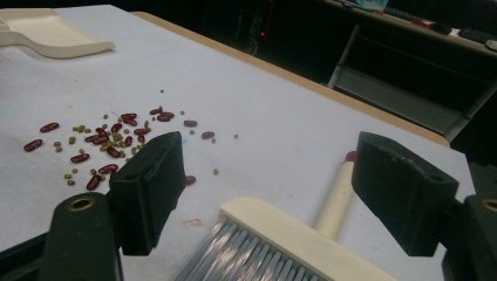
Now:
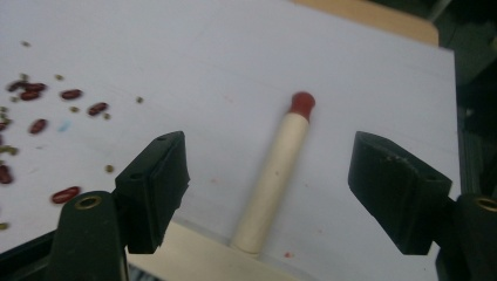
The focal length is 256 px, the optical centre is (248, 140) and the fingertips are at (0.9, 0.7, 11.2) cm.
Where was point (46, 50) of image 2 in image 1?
[174, 97]
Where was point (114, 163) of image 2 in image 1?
[218, 169]
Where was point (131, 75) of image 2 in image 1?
[229, 122]
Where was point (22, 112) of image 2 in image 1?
[158, 127]
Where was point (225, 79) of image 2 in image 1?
[294, 137]
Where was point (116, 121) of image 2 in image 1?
[220, 145]
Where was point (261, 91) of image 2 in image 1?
[322, 149]
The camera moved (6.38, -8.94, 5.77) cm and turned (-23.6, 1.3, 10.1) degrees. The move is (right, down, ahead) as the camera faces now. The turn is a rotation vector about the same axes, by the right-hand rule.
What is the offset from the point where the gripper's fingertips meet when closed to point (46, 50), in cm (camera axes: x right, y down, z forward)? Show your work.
Same point in image 1: (174, 97)
Lens distortion: small
With the camera's turn undone = (174, 97) rotated by (23.6, -1.3, -10.1) degrees = (137, -9)
Shift in x = 137 - 46 = 91 px
Pixels from centre = 137 - 248 = -111 px
Depth = (focal length · move right - pixels from centre · move ahead) / shift = (256 · 6.38 - (-111) · 5.77) / 91 = (1633.28 - (-640.47)) / 91 = 2273.75 / 91 = 25.0 cm
Right of the camera ≈ -20.0 cm
Down from the camera ≈ -8.8 cm
From the fingertips = (right, down, depth) - fingertips = (-20.0, -8.8, 25.0) - (0.9, 0.7, 11.2) = (-20.9, -9.5, 13.8) cm
Is that point where the fingertips would close? no
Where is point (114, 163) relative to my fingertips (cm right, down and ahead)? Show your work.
Same point in image 1: (218, 169)
Lens distortion: small
With the camera's turn undone = (218, 169) rotated by (23.6, -1.3, -10.1) degrees = (207, 67)
Shift in y = 67 - 163 = -96 px
Pixels from centre = 67 - 140 = -73 px
Depth = (focal length · move down - pixels from centre · move ahead) / shift = (256 · (-8.94) - (-73) · 5.77) / (-96) = (-2288.64 - (-421.21)) / (-96) = -1867.43 / (-96) = 19.5 cm
Right of the camera = (x - centre x) · depth / focal length = (114 - 248) · 19.5 / 256 = -10.2 cm
Down from the camera = (y - centre y) · depth / focal length = (163 - 140) · 19.5 / 256 = 1.8 cm
From the fingertips = (right, down, depth) - fingertips = (-10.2, 1.8, 19.5) - (0.9, 0.7, 11.2) = (-11.1, 1.1, 8.3) cm
Is that point where the fingertips would close? no
